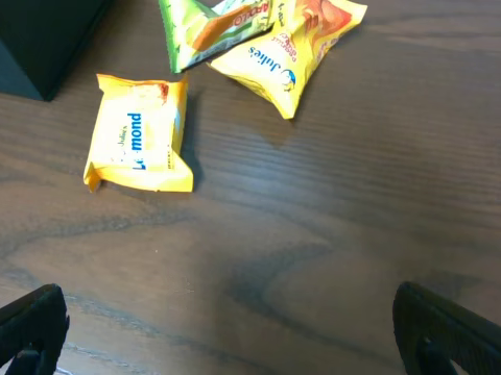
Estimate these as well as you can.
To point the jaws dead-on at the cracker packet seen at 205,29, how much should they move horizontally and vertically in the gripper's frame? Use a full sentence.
The alignment correction needed for the cracker packet seen at 205,29 in the gripper's frame is 14 millimetres to the left and 73 millimetres up.

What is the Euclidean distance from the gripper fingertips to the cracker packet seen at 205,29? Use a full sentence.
The cracker packet seen at 205,29 lies roughly 193 millimetres from the fingertips.

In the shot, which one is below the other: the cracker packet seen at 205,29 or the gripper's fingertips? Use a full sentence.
The gripper's fingertips appear below the cracker packet seen at 205,29 in the shot.

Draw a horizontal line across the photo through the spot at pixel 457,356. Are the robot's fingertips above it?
Yes.

